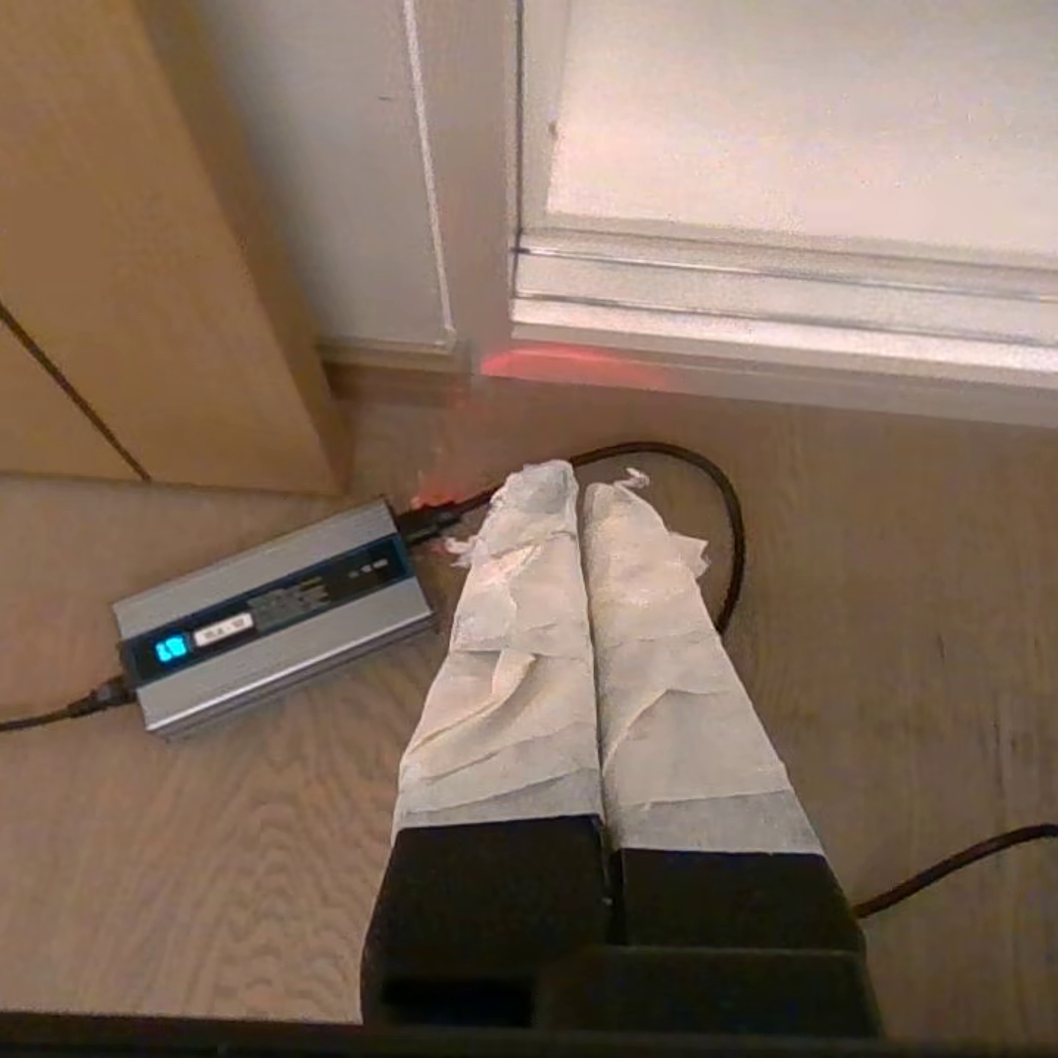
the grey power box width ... 10.8 cm
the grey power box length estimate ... 21.9 cm
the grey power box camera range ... 70.9 cm
